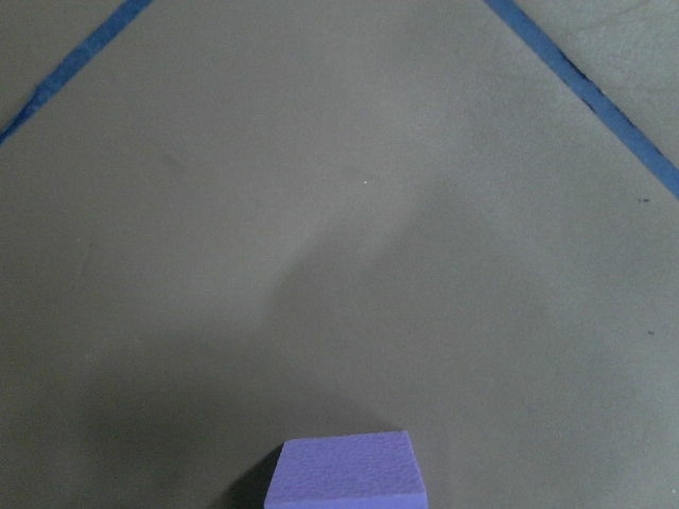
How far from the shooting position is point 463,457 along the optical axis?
0.239 meters

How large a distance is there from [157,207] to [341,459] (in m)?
0.147

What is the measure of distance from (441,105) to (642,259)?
0.123 meters

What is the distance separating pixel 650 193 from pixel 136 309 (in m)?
0.257

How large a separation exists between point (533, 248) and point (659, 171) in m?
0.072

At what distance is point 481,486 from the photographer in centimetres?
23.9

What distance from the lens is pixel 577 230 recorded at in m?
0.238

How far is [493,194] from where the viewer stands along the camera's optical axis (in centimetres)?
23.9

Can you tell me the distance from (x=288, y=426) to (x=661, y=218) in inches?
8.18

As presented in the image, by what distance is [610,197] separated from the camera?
238 mm

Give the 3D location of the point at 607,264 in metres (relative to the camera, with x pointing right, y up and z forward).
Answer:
(0.129, -0.006, 0.238)

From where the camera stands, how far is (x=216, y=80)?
241mm

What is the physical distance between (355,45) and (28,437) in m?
0.253

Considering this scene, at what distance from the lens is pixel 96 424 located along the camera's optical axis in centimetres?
24.2

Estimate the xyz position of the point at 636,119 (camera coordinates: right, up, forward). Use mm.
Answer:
(143, 65, 237)

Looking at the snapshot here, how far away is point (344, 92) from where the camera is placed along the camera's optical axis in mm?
240

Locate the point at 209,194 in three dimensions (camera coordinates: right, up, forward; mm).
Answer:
(-64, 29, 241)

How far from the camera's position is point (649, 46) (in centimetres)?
23.7
